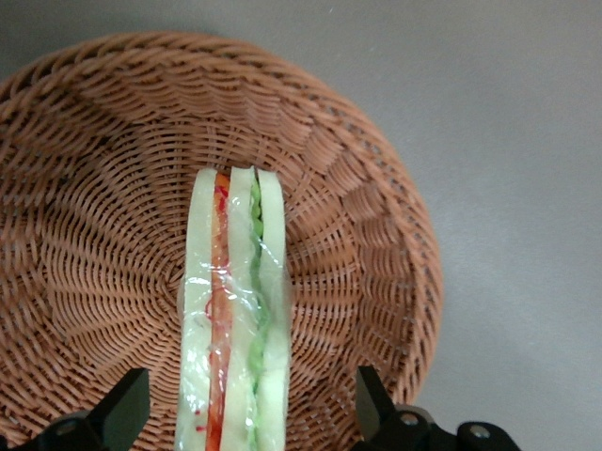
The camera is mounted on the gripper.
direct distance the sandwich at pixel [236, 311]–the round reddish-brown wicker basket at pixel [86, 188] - 14 cm
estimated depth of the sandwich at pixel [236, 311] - 16 cm
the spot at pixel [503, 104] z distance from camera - 23 cm
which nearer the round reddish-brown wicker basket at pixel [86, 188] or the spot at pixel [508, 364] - the round reddish-brown wicker basket at pixel [86, 188]
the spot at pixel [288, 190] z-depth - 23 cm
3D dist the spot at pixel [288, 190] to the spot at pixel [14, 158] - 15 cm
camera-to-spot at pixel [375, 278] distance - 23 cm
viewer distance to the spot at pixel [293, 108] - 19 cm
